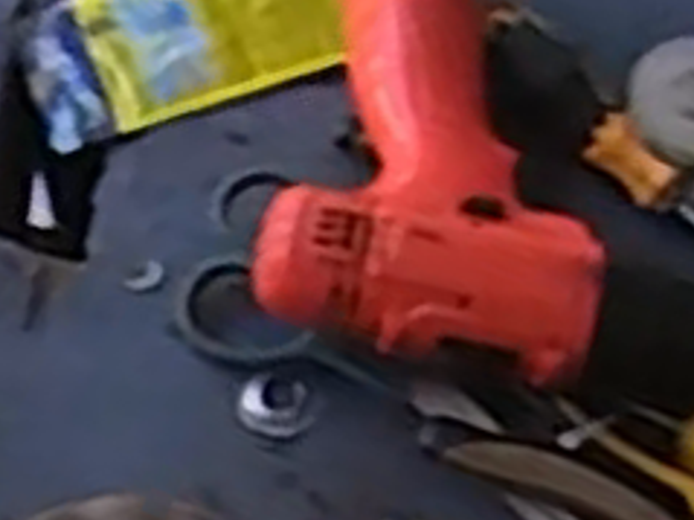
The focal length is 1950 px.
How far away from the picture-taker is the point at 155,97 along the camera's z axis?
767mm

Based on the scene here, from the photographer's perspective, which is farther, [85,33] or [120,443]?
[85,33]

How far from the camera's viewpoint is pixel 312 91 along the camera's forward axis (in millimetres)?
767

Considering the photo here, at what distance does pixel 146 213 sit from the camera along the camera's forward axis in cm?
74.2

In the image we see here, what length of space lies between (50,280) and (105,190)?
0.04 metres

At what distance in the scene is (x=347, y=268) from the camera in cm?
65.7

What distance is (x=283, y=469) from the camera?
69.5 cm

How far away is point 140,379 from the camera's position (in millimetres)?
709

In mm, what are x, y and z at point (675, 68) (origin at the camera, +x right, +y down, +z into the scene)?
(124, -72, 742)

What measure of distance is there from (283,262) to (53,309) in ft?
0.35

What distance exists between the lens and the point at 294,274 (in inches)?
26.16

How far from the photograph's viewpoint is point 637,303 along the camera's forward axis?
2.245ft

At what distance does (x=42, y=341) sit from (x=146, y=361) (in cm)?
3.9

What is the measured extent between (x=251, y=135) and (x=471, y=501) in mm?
171

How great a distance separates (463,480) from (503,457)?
1.9cm

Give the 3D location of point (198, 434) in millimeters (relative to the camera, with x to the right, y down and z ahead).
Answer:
(-53, 62, 699)

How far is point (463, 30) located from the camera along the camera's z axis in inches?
28.84

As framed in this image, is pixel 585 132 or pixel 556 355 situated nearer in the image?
pixel 556 355

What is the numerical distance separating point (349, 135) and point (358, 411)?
115 millimetres

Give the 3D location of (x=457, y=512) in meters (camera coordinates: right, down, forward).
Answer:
(0.039, 0.088, 0.682)
